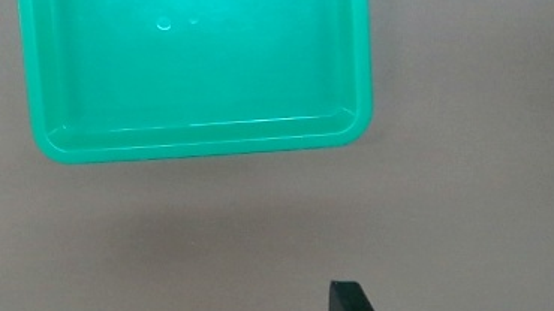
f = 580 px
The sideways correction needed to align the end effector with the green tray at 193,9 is 0.7 cm to the right.
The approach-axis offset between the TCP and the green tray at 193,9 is 42.6 cm.
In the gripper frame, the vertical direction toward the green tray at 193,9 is up.
